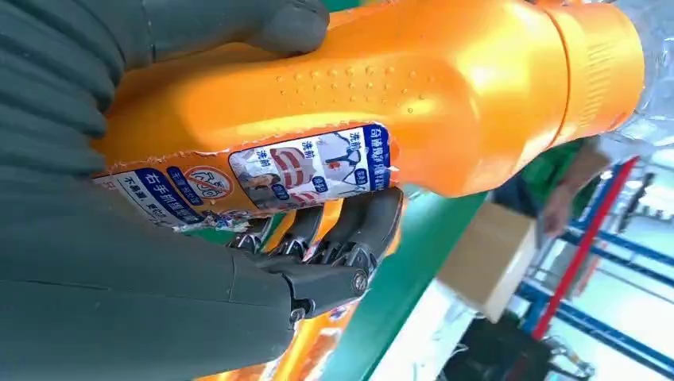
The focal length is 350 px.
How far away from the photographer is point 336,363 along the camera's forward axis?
600mm
